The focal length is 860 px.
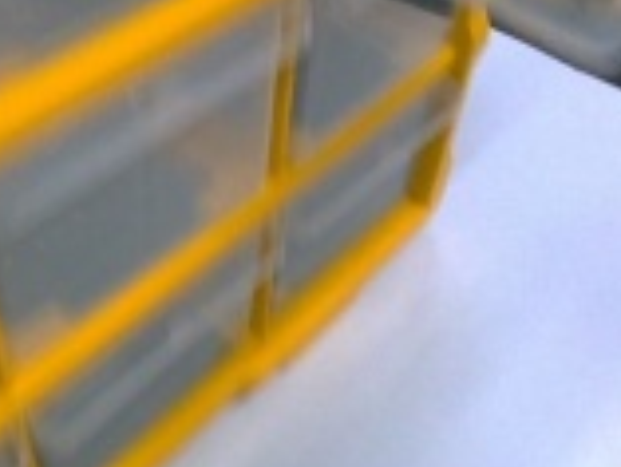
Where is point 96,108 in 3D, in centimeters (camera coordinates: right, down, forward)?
(-5.2, -3.0, 20.3)

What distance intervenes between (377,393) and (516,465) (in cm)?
6.6

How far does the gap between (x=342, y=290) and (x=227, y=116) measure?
0.162 metres

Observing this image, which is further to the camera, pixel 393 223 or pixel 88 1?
pixel 393 223

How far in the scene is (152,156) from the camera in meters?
0.239

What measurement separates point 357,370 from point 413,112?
121 millimetres

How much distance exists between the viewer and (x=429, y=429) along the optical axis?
38.7 cm

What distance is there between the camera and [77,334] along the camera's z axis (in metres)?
0.256

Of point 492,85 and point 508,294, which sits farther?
point 492,85

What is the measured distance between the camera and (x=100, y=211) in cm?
23.3

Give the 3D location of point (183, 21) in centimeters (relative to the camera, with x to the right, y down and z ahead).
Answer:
(-3.2, -5.3, 21.1)

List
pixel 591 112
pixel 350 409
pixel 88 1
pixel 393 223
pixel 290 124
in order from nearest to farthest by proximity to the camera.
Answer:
pixel 88 1 < pixel 290 124 < pixel 350 409 < pixel 393 223 < pixel 591 112

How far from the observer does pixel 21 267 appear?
8.57 inches

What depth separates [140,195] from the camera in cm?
24.5

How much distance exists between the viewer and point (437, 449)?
1.252 feet

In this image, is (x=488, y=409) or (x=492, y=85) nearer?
(x=488, y=409)

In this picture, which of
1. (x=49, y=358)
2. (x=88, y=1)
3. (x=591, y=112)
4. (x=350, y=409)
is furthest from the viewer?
(x=591, y=112)

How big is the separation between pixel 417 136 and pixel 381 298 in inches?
3.72

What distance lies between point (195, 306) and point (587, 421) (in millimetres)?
206

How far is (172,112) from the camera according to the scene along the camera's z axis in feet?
0.721

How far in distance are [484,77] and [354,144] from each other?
252mm

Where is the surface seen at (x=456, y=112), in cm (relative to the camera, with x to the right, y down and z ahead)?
(6.7, -5.6, 40.5)

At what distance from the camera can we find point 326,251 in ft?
1.289
